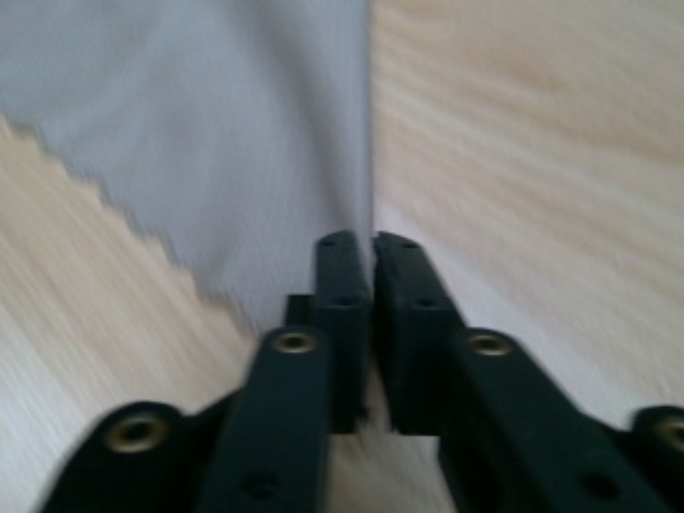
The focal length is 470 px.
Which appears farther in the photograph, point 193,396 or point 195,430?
point 193,396

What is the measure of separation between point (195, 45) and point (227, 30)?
13mm

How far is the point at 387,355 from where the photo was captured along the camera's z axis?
0.09 meters

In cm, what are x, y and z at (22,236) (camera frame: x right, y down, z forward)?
(-8.6, -0.5, 12.1)

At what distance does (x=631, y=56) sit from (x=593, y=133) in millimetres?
46

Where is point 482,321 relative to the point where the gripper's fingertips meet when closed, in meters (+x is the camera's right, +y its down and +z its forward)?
(0.031, 0.008, 0.007)

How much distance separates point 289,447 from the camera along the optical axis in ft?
0.17

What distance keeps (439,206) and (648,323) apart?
62 millimetres

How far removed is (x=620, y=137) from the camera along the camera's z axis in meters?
0.15

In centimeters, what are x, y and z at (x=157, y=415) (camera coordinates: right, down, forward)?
(-2.4, 2.1, 5.9)

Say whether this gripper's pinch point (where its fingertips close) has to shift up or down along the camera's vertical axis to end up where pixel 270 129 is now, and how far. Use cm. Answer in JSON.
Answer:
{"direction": "up", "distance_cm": 4.6}

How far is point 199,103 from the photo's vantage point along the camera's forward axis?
14.1 cm

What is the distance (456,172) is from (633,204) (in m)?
0.05

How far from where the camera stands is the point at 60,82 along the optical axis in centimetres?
14.2

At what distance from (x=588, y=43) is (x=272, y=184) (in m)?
0.14

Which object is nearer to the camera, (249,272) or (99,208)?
(249,272)

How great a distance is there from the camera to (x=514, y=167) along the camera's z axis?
0.473 ft

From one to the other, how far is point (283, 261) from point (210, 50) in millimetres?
91

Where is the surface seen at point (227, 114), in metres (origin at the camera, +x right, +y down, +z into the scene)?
(-0.035, -0.043, 0.139)

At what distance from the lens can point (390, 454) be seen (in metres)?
0.10

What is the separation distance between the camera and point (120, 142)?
5.08 inches

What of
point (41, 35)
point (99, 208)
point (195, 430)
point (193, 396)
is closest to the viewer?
point (195, 430)

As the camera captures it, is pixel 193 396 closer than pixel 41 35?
Yes

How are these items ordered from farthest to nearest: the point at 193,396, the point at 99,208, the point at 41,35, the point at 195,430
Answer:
the point at 41,35 → the point at 99,208 → the point at 193,396 → the point at 195,430

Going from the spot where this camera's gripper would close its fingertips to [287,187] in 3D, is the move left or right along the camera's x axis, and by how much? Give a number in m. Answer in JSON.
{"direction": "left", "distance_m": 0.019}

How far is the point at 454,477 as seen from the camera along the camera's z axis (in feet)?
0.23

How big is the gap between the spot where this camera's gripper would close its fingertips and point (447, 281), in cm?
2.6
